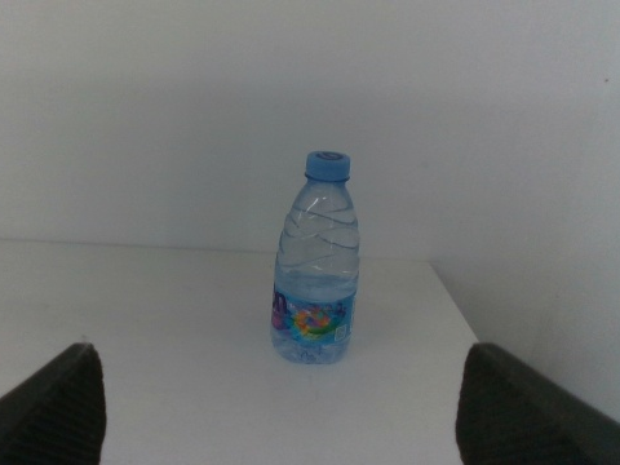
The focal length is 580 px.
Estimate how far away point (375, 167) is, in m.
0.628
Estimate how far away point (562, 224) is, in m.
0.655
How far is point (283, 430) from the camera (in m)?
0.407
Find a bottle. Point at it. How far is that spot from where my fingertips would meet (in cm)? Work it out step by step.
Where the fingertips would meet: at (284, 387), depth ≈ 11.9 cm
Bottle: at (317, 264), depth ≈ 43.6 cm
Ahead = object depth - fingertip depth = 43.6 - 11.9 = 31.7 cm
Right of the fingertips ≈ 4.2 cm
Down from the fingertips ≈ -0.8 cm
Straight-line distance = √(ahead² + right² + down²) = √(31.7² + 4.2² + (-0.8)²) = 32.0 cm
